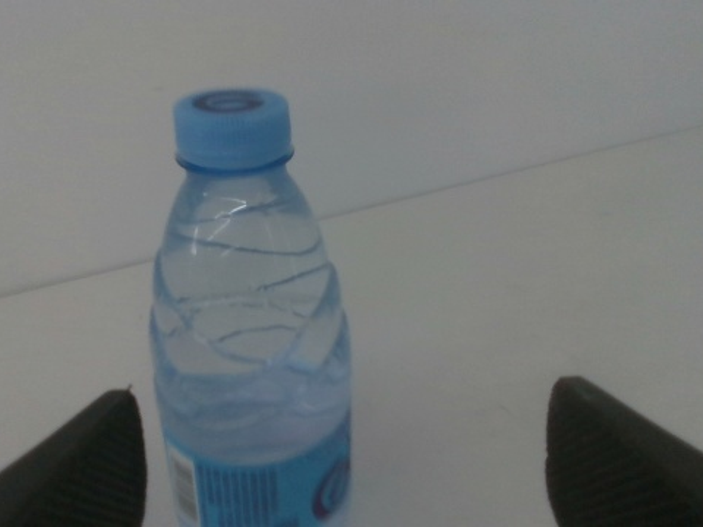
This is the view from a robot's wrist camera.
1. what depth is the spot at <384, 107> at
0.476 m
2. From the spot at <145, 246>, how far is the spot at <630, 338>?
0.300 m
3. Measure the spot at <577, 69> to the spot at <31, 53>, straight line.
0.410 m
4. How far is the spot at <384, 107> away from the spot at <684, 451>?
0.409 m
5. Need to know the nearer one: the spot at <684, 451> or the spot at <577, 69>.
The spot at <684, 451>
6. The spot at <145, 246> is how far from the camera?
0.435 m
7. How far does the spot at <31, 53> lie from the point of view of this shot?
0.350 m
